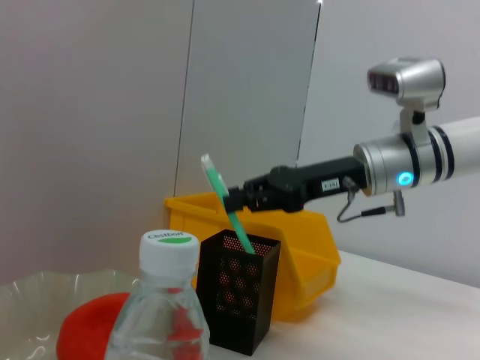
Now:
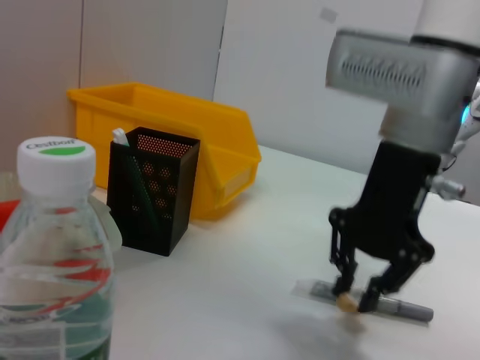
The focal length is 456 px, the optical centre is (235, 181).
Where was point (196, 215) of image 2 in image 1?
[277, 316]
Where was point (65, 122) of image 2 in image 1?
[161, 226]
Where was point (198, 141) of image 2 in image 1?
[279, 242]
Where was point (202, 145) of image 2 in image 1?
[283, 246]
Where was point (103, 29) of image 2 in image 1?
[197, 147]
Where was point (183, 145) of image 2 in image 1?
[265, 246]
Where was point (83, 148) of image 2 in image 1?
[190, 238]
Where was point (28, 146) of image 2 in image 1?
[149, 236]
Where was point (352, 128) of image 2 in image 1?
[436, 233]
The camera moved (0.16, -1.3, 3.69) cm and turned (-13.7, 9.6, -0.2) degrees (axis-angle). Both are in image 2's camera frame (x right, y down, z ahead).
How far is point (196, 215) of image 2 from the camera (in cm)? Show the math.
Match in image 1: (277, 316)
Lens distortion: small
Corrected for the turn = (277, 316) rotated by (13.7, -9.6, 0.2) degrees = (200, 203)
Disparity in y = 203 - 215 = -12 px
Pixels from centre = 203 - 181 = 22 px
Depth = (focal length * move down - pixels from centre * move ahead) / disparity = (456 * (-1.3) - 22 * 3.69) / (-12) = (-592.8 - 81.18) / (-12) = -673.98 / (-12) = 56.2 cm
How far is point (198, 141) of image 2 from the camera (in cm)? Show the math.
Match in image 1: (279, 242)
Lens distortion: small
Corrected for the turn = (279, 242) rotated by (13.7, -9.6, 0.2) degrees = (202, 132)
Disparity in y = 132 - 141 = -9 px, too small to triangulate
Depth ~ 48.9 cm
